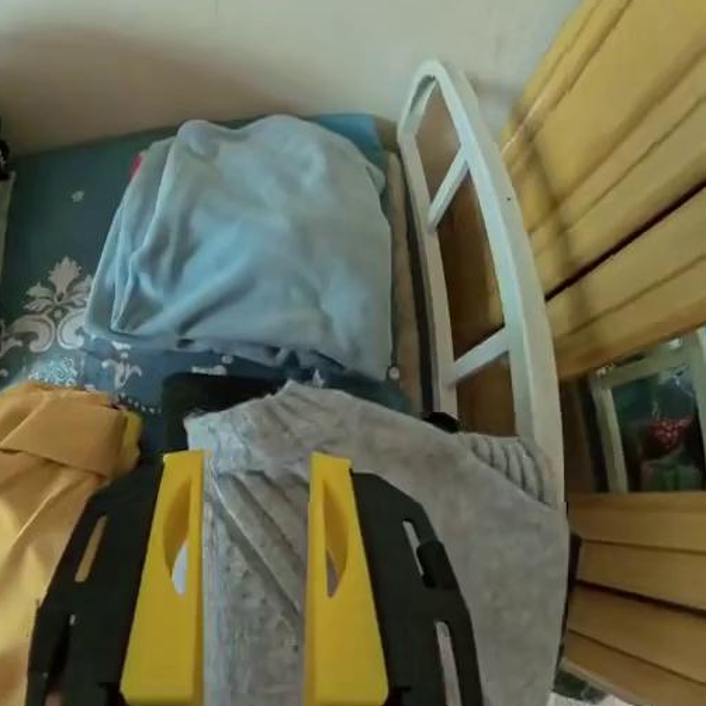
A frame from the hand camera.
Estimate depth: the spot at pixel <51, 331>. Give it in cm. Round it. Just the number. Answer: 56
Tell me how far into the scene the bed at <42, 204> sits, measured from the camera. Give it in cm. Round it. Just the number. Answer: 63
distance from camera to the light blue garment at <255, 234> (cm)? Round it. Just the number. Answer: 51
